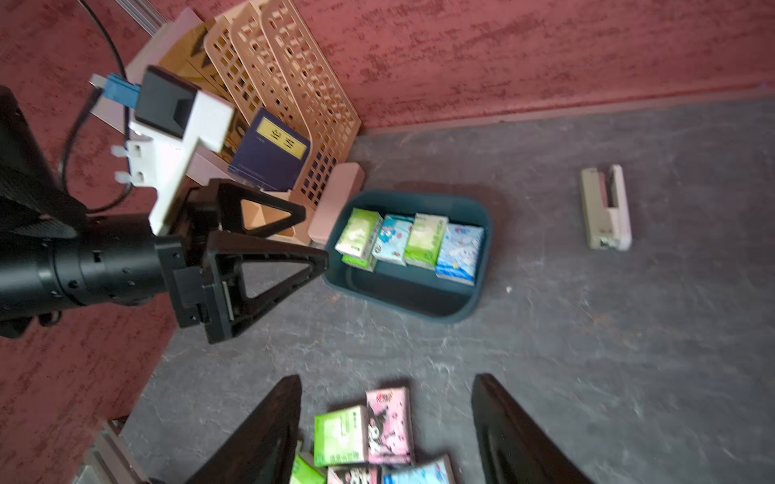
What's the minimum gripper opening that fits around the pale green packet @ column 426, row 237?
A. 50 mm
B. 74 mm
A. 50 mm
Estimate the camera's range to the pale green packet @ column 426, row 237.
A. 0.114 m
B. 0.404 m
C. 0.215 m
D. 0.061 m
B. 0.404 m
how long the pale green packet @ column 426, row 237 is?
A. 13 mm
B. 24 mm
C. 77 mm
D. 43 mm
C. 77 mm
